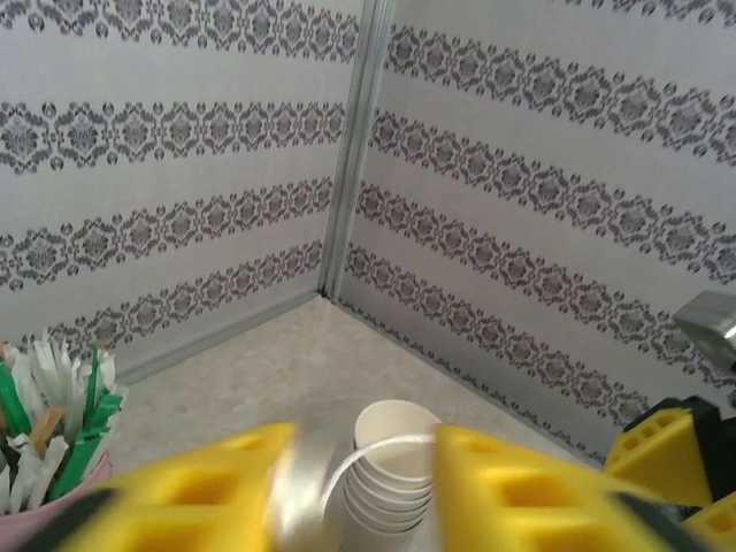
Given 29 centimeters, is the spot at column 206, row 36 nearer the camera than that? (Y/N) N
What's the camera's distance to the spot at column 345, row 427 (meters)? 0.647 meters
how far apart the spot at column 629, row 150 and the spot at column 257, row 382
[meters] 0.610 meters
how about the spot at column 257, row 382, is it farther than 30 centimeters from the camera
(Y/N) Y
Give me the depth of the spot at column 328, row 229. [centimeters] 91.8 centimeters
